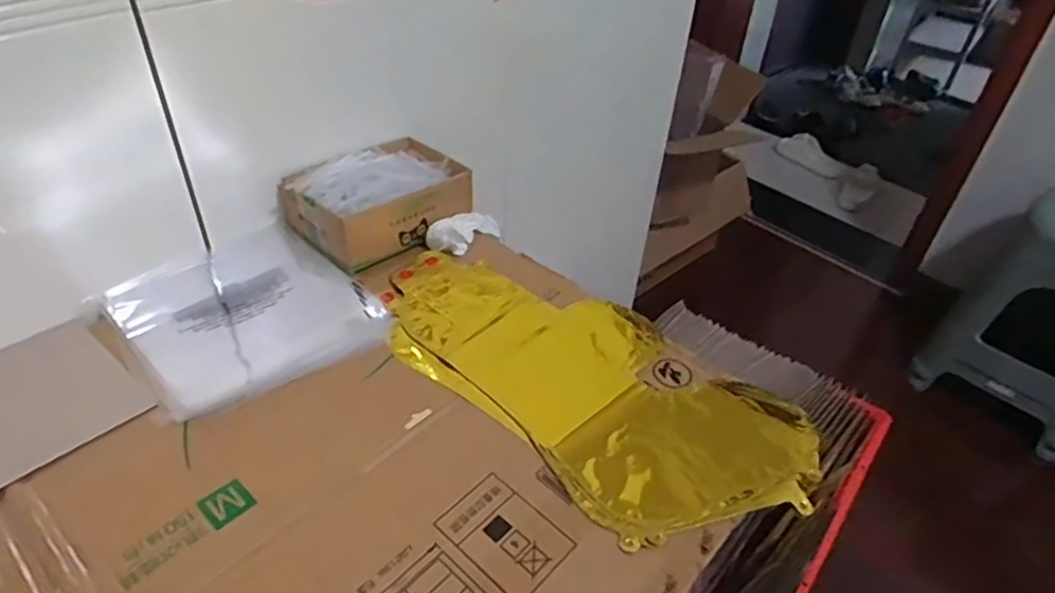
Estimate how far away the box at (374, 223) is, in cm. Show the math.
Endpoints: (298, 235), (464, 165)
Real size ~ 20.8 cm
Apparent size = sqrt((464 - 298)**2 + (235 - 165)**2) = 180 px
Focal length ~ 660 px
Depth = focal length * real size / apparent size = 660 * 20.8 / 180 = 76.3 cm
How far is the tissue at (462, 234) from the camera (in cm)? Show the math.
Endpoints: (426, 245), (496, 222)
Real size ~ 8.8 cm
Apparent size = sqrt((496 - 426)**2 + (245 - 222)**2) = 74 px
Depth = focal length * real size / apparent size = 660 * 8.8 / 74 = 78.5 cm
